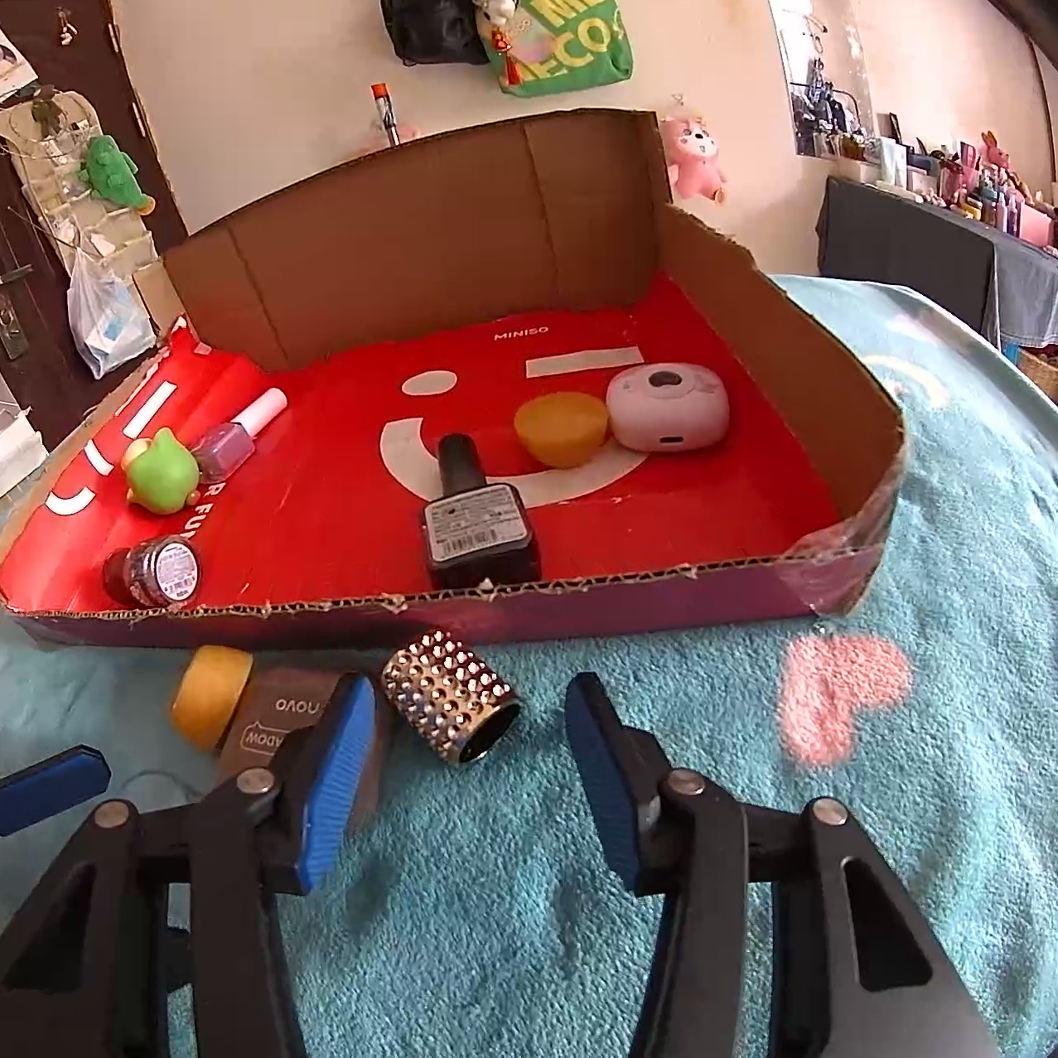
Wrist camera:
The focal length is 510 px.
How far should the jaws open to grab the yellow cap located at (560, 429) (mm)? roughly 37 millimetres
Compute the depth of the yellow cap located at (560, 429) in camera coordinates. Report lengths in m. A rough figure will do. roughly 0.19 metres
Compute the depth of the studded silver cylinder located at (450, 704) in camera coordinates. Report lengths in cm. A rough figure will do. roughly 12 centimetres
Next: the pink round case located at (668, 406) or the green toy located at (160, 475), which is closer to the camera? the pink round case
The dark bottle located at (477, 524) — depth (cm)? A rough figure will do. roughly 16 centimetres
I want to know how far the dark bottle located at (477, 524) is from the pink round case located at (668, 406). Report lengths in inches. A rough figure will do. roughly 3 inches
